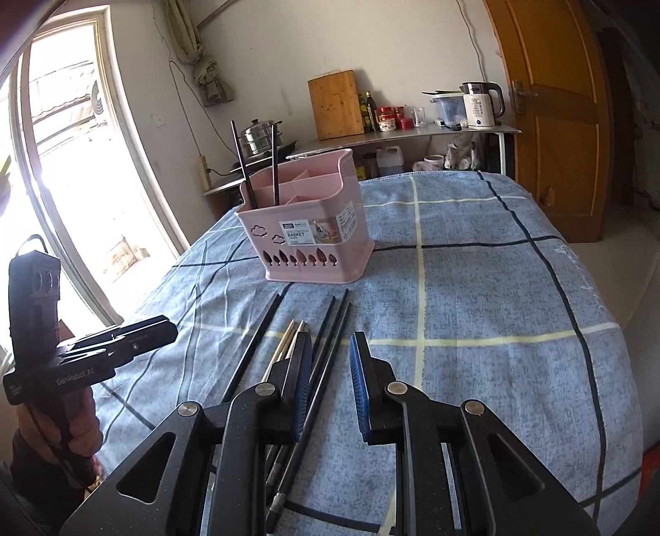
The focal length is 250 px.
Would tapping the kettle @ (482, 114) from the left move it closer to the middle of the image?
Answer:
no
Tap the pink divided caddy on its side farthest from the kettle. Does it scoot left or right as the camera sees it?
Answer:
right
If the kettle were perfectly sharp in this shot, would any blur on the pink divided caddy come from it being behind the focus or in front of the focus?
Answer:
in front of the focus
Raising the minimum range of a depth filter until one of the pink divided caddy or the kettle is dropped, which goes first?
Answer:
the pink divided caddy
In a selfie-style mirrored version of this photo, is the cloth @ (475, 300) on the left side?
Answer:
yes
